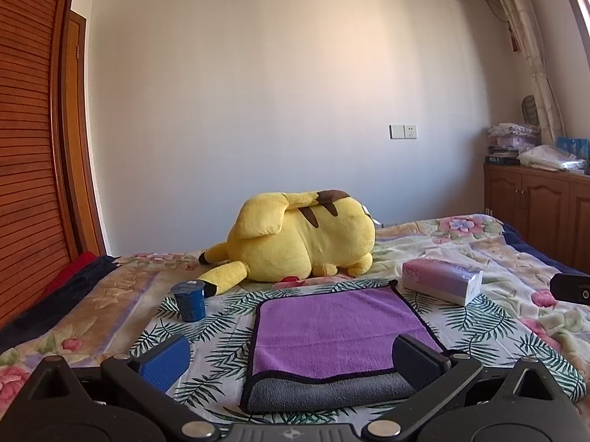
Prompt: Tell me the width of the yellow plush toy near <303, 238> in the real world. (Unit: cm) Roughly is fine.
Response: 22 cm

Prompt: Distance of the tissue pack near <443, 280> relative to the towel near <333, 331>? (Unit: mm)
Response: 240 mm

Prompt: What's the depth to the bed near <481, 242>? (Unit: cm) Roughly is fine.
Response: 90 cm

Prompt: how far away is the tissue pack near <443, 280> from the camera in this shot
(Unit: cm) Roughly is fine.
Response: 55 cm

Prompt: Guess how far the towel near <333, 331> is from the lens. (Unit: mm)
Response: 496 mm

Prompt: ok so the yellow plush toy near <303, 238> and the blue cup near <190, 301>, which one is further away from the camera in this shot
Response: the yellow plush toy

